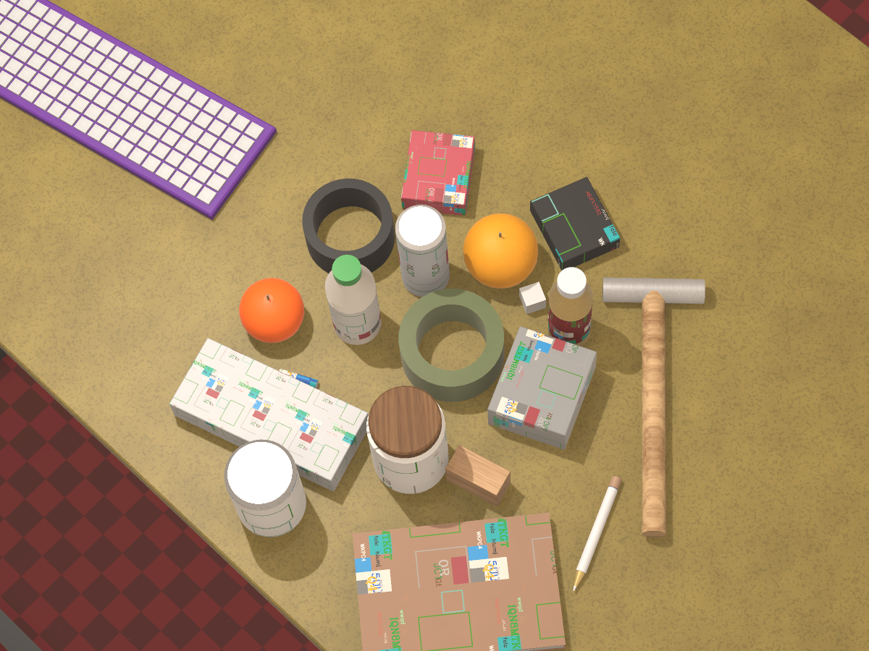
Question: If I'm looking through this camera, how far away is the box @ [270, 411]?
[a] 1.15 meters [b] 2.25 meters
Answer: [b] 2.25 meters

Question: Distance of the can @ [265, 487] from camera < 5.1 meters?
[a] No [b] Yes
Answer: [b] Yes

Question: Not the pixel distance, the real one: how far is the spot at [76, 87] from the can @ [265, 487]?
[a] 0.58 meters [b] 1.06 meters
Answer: [a] 0.58 meters

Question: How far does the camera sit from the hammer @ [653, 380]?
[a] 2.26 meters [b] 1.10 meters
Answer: [a] 2.26 meters

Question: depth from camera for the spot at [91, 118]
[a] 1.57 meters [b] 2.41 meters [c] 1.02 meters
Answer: [b] 2.41 meters

